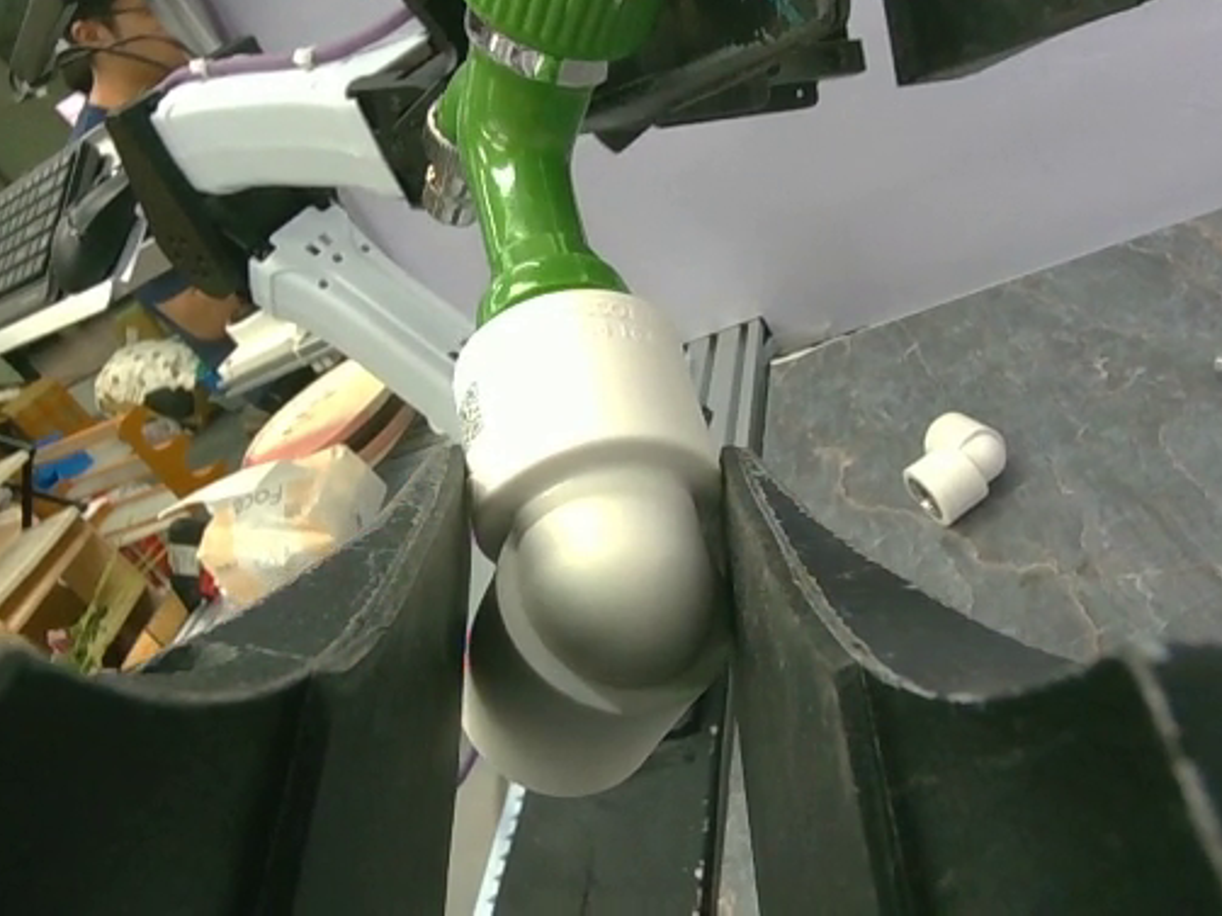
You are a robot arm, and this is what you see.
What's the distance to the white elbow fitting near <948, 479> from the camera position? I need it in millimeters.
517mm
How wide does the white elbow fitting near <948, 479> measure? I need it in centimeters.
3.7cm
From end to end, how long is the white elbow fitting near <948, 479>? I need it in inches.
2.3in
